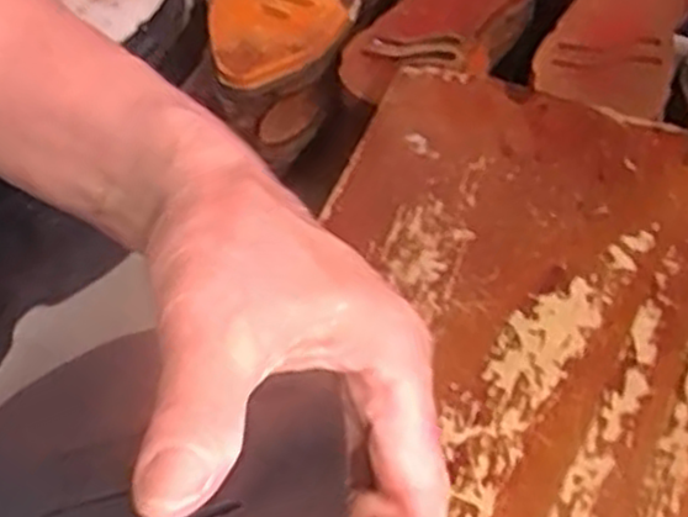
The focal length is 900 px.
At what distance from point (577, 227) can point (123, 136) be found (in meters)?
0.27

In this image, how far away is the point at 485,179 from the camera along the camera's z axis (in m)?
0.49

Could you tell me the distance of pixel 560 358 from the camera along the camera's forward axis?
0.43 m

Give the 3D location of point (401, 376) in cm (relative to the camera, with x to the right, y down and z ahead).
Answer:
(1.6, 3.2, 24.2)

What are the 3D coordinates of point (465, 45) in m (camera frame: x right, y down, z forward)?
(0.086, -0.150, 0.647)

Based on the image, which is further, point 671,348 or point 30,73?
point 671,348

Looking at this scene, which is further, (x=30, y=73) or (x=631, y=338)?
(x=631, y=338)

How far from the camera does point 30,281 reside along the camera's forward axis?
642 mm

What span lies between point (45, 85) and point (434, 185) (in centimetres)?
23.8

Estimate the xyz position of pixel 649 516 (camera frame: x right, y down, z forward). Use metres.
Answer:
(0.132, 0.112, 0.380)

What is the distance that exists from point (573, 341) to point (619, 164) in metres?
0.12

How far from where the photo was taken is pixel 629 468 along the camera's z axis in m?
0.39

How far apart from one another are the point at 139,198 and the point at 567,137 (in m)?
0.29

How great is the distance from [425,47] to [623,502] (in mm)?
361

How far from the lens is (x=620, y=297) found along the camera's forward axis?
44.3 cm

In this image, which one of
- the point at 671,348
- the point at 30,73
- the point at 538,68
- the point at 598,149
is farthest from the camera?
the point at 538,68

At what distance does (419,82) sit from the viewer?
0.53 m

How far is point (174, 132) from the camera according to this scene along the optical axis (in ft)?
0.94

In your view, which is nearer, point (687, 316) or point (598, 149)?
point (687, 316)

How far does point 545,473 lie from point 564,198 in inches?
6.17

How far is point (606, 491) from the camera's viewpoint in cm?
38.7

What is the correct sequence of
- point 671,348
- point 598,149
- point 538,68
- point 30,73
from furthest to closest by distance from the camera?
point 538,68 → point 598,149 → point 671,348 → point 30,73

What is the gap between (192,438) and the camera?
0.670ft
